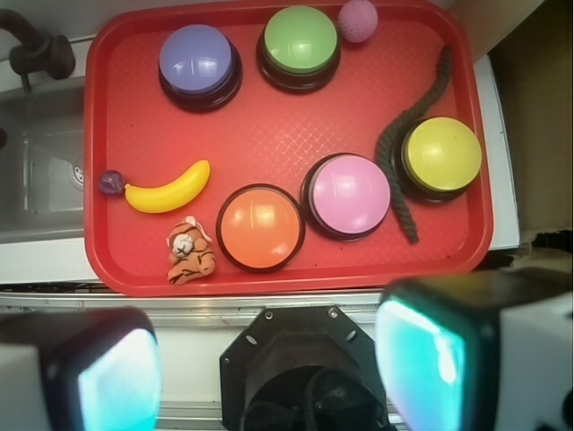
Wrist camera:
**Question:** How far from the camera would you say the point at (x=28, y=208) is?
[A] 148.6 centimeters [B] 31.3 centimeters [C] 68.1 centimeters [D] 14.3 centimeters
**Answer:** B

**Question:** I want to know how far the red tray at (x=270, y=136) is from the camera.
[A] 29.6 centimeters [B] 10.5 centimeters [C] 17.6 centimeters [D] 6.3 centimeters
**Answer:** A

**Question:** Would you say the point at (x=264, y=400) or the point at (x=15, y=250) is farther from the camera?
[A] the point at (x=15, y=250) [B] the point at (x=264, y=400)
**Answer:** A

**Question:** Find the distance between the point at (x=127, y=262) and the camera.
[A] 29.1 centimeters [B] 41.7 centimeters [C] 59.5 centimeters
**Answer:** A

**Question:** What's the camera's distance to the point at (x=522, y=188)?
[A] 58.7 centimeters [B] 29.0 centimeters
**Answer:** B

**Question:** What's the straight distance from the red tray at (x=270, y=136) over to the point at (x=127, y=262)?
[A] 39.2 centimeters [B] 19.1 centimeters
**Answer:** B

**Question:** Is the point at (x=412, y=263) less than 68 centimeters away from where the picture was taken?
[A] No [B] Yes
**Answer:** B

